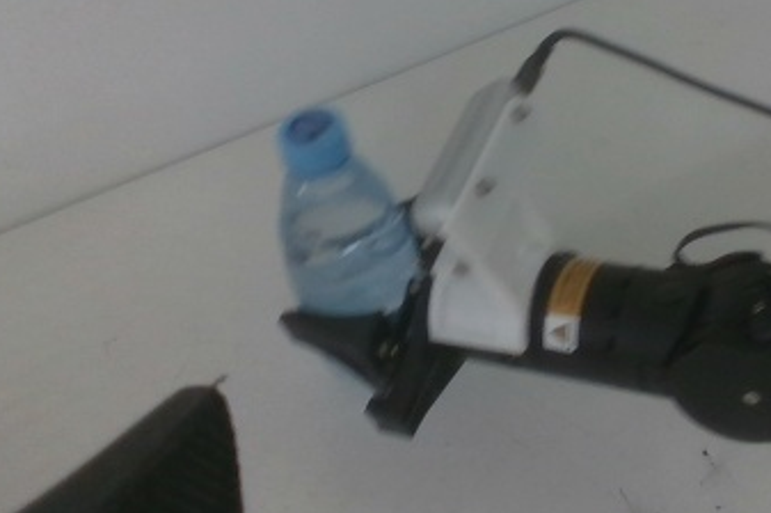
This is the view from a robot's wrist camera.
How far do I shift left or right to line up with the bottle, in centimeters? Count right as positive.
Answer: -8.1
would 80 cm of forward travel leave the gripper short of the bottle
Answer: Nope
